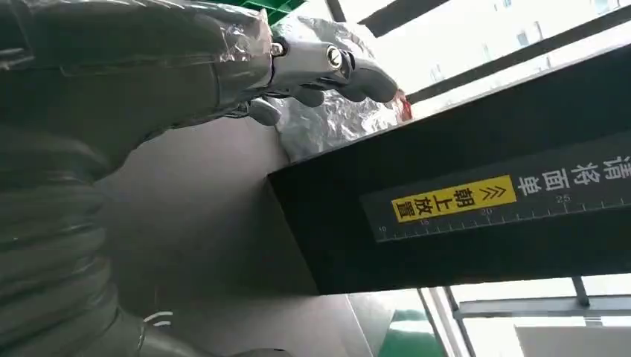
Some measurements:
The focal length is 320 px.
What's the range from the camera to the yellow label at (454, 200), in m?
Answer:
roughly 0.238 metres
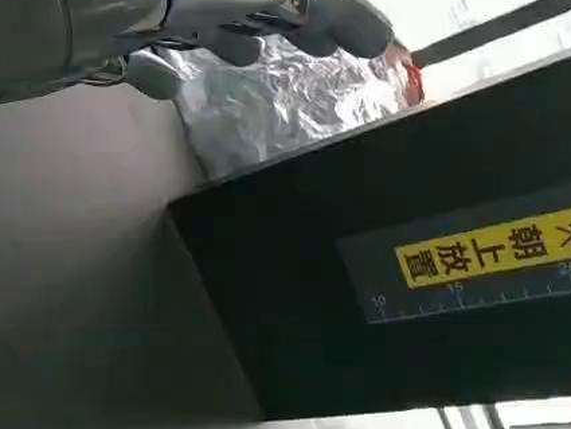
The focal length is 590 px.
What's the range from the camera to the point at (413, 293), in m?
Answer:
roughly 0.269 metres
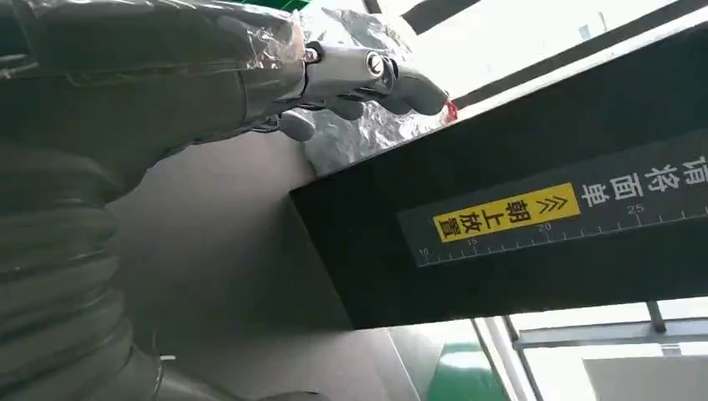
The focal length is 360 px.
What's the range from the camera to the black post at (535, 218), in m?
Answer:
roughly 0.218 metres
